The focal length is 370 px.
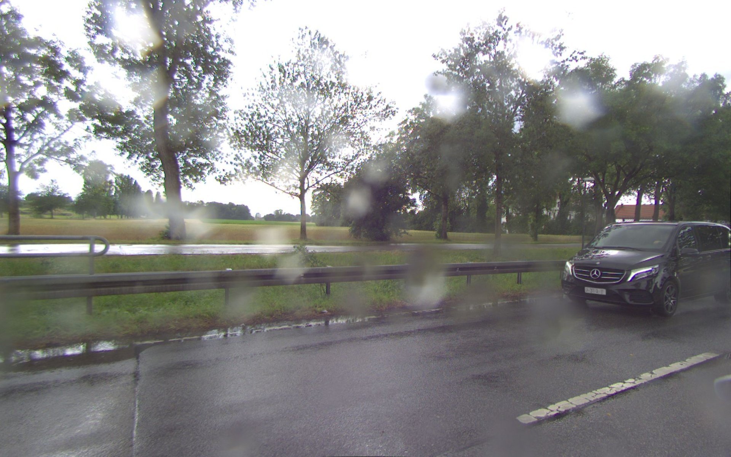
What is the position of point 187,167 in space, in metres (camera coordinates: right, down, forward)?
(-10.41, -3.52, 21.58)

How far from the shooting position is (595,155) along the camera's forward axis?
86.4ft

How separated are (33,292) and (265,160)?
19424mm

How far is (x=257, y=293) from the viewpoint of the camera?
7.98 metres

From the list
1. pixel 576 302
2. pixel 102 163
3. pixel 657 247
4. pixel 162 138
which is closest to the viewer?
pixel 657 247

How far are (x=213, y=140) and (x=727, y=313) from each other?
2313cm

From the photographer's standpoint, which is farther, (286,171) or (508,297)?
(286,171)

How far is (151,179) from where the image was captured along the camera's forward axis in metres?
22.4

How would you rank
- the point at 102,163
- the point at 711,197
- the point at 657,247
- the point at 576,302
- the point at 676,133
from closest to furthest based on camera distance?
the point at 657,247, the point at 576,302, the point at 102,163, the point at 676,133, the point at 711,197

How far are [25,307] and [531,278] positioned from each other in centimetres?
1164

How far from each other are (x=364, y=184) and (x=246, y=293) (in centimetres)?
2126

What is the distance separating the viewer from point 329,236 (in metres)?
30.3

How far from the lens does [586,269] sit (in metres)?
8.35

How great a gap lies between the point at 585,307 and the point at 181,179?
2317cm

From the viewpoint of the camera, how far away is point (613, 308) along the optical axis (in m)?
7.95

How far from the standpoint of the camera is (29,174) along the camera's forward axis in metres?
19.9

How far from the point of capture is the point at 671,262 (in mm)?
7634

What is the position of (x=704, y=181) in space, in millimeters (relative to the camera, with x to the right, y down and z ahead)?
(25354, -3578, 28255)

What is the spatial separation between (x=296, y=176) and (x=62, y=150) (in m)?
12.2

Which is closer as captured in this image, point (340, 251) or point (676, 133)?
point (340, 251)

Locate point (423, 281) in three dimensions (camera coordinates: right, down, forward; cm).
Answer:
(155, 135, 1048)

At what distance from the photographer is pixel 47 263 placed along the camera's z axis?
9.90 metres
